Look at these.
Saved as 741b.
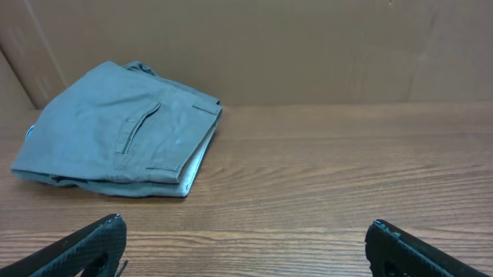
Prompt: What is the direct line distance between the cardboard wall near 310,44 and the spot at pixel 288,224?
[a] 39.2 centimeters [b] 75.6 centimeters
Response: a

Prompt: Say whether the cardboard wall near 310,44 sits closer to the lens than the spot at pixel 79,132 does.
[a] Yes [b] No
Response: b

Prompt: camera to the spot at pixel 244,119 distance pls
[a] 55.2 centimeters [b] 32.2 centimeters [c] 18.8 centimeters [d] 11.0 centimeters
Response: a

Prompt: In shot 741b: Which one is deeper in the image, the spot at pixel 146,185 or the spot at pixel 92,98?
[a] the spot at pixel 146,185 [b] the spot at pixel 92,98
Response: b

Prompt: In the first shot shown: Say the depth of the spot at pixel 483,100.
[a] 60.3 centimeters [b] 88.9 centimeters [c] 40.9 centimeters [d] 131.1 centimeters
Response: a

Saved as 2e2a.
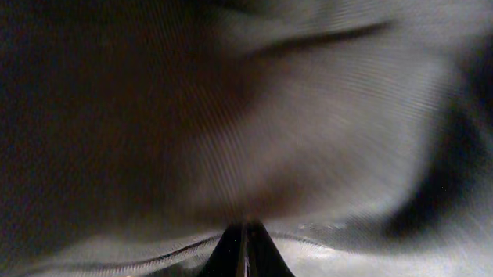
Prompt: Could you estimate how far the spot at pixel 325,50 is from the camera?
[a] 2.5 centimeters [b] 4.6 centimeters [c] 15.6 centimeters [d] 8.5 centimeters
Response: d

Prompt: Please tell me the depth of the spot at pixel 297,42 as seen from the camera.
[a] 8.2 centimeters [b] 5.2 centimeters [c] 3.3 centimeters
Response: a

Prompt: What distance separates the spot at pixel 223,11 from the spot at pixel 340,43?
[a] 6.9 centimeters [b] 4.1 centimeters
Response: b

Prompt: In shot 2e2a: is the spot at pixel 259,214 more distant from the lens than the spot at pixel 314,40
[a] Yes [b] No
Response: a

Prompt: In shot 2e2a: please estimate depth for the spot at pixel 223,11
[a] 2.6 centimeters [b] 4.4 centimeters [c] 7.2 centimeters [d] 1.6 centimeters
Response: c

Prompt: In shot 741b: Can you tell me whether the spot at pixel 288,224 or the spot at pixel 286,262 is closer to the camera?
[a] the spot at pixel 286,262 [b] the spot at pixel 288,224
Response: a

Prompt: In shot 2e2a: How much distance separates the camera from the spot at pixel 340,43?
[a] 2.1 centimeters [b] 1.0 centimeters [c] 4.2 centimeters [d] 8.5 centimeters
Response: d

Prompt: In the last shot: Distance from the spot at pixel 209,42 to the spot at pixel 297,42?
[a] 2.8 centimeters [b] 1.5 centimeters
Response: a

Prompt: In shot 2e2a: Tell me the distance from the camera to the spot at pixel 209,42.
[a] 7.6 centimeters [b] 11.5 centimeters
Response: a

